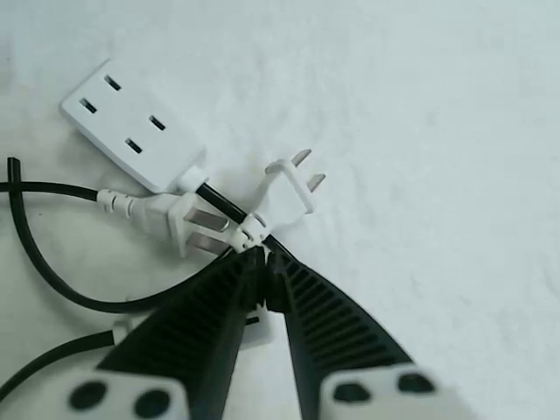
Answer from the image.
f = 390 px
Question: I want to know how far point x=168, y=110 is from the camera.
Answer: 14.5 centimeters

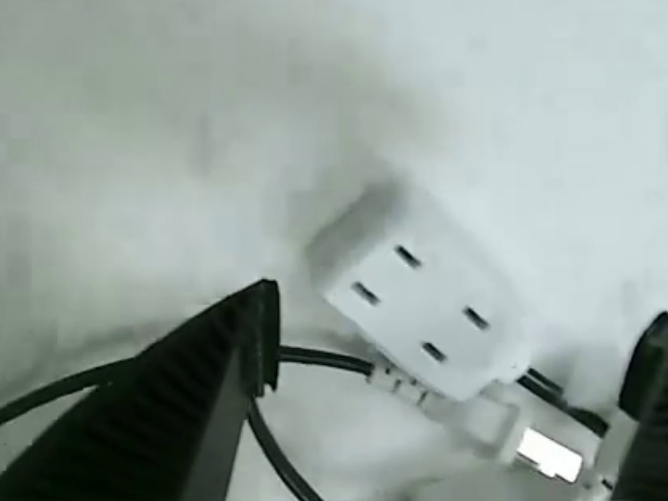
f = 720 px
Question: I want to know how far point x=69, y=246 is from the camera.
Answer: 17.6 centimeters

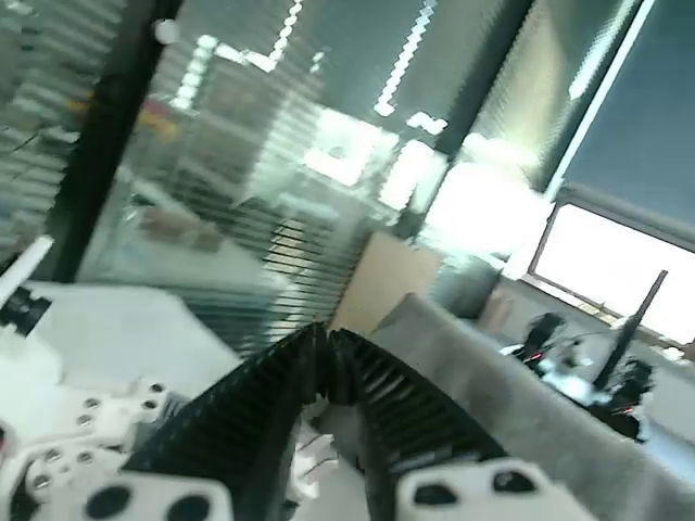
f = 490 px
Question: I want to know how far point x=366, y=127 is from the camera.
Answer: 131.2 centimeters

